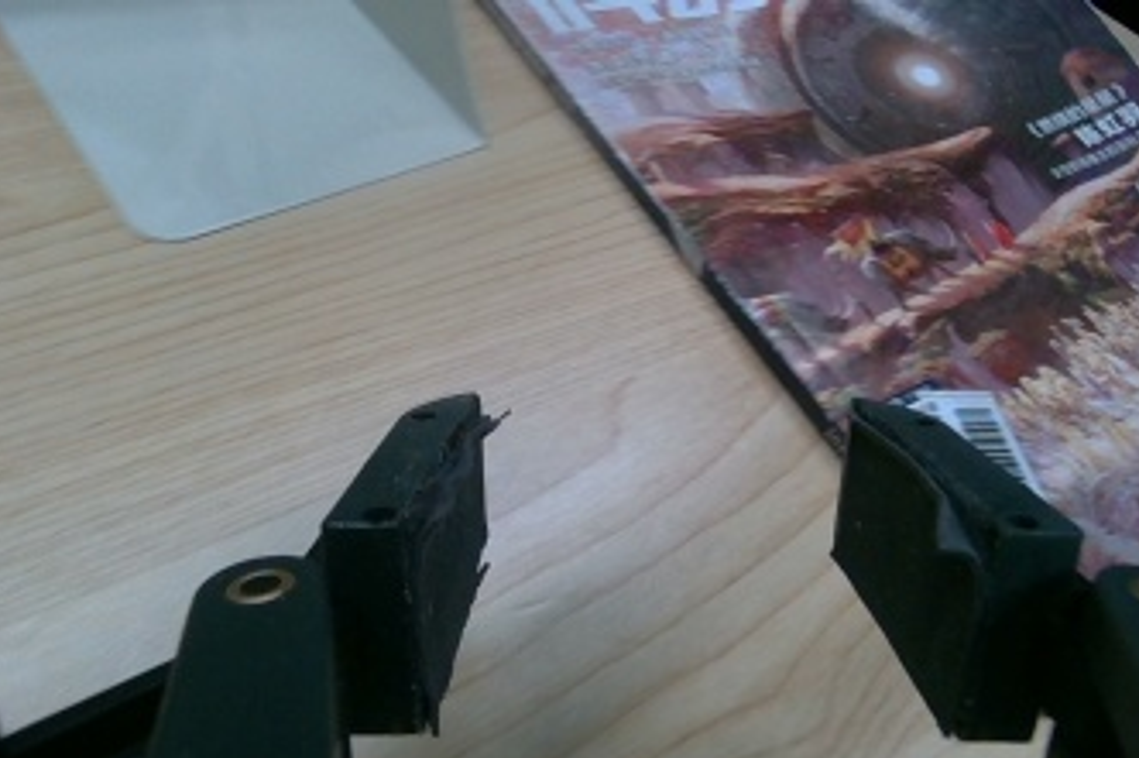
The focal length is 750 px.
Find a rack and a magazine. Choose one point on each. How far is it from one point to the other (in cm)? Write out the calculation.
Rack: at (231, 104), depth: about 18.3 cm
Magazine: at (962, 221), depth: about 20.7 cm
Difference across the image: about 19.4 cm
Depth difference = 20.7 - 18.3 = 2.4 cm
Distance = sqrt(difference across the image^2 + depth difference^2) = sqrt(19.4^2 + 2.4^2) = 19.5 cm
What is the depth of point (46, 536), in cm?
11.8
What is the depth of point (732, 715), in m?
0.123
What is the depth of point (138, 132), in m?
0.171
